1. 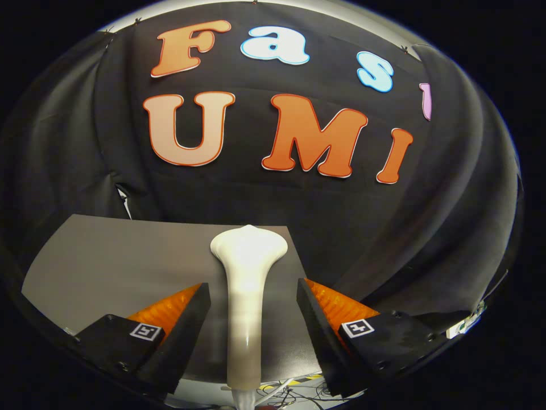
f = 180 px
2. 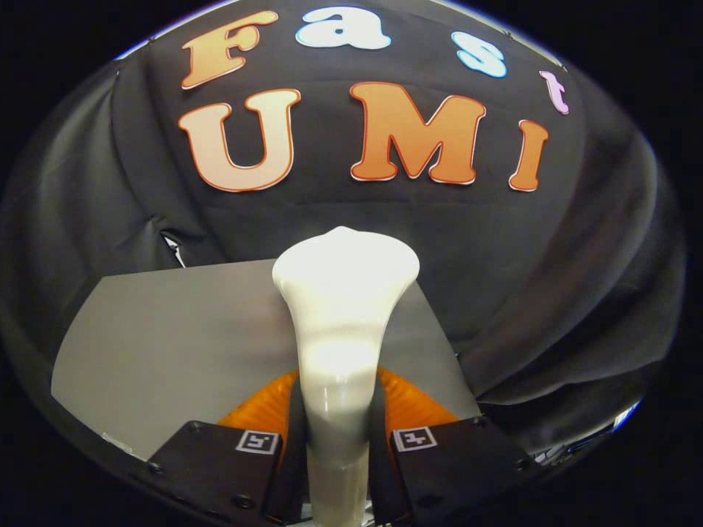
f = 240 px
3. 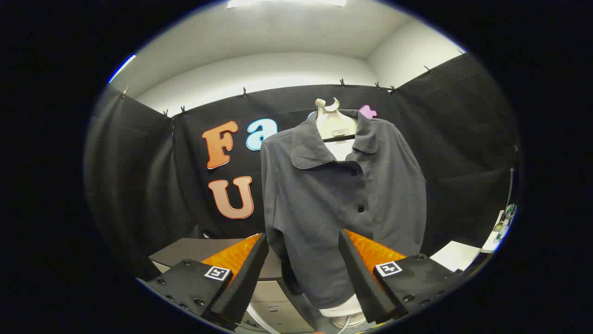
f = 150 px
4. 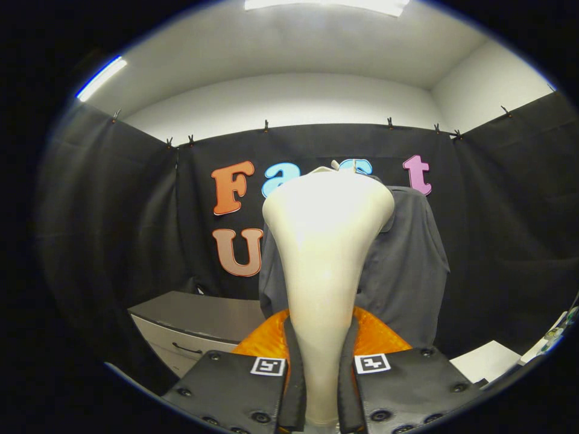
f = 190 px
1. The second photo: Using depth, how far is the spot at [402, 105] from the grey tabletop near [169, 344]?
Around 27.7 inches.
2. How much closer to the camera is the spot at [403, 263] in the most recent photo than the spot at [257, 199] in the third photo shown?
22.4 inches.
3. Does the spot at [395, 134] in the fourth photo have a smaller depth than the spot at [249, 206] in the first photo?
No.
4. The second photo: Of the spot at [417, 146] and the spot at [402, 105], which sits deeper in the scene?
The spot at [417, 146].
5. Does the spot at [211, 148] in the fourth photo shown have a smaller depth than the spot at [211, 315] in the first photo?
No.
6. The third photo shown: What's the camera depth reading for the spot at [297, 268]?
Around 10.6 inches.
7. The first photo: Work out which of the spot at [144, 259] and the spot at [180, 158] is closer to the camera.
The spot at [144, 259].
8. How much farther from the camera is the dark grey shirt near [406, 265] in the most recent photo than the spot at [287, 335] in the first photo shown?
8.6 inches.
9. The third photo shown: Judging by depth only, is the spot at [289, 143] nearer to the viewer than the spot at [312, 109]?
Yes.
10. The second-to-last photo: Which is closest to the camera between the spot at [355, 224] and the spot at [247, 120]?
The spot at [355, 224].
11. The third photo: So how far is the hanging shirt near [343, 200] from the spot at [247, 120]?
Around 36.9 inches.
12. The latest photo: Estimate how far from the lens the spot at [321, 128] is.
Around 43.7 inches.
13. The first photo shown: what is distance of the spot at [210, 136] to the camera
Around 23.3 inches.
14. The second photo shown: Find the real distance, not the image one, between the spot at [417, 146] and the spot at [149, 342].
Around 27.8 inches.
